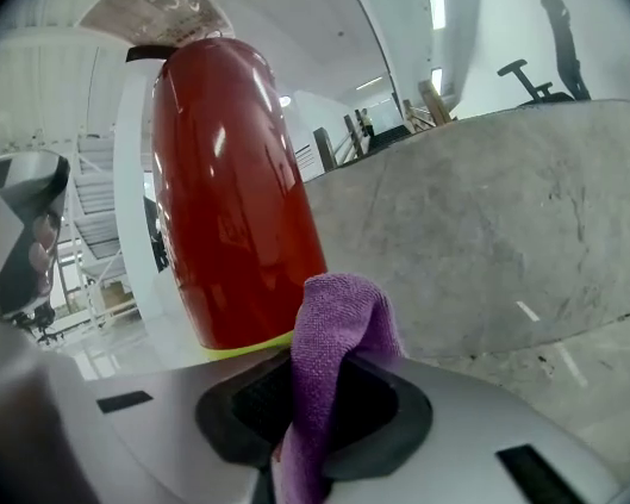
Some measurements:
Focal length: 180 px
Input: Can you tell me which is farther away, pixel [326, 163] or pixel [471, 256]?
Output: Pixel [326, 163]
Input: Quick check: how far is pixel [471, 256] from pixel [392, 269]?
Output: Around 0.09 m
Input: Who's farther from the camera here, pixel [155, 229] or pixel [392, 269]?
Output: Pixel [155, 229]
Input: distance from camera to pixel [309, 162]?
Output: Around 6.41 m
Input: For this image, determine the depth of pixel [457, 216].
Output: Around 0.16 m
